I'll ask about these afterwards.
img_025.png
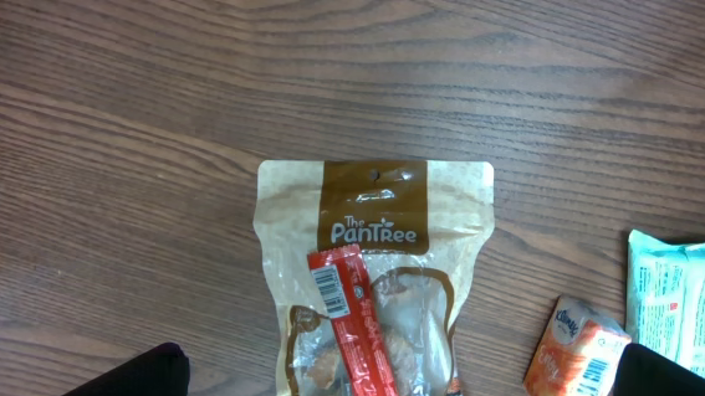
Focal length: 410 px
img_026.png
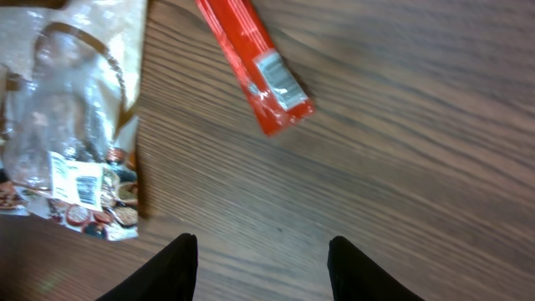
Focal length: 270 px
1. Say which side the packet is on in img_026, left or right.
left
